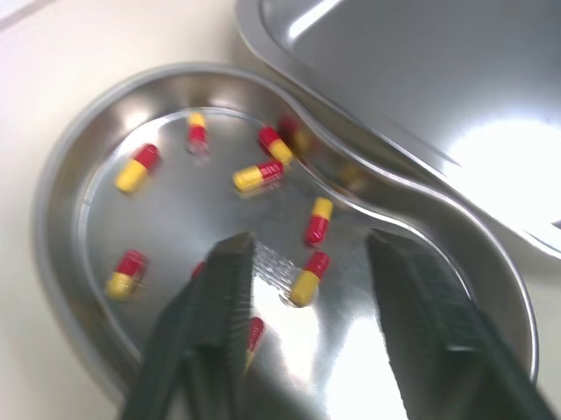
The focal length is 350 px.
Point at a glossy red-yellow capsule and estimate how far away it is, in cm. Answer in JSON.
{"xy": [304, 288], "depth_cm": 12.6}
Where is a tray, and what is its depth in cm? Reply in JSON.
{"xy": [324, 343], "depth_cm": 12.2}
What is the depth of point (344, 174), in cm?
13.7
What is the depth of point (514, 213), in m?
0.12
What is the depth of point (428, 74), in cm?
17.6
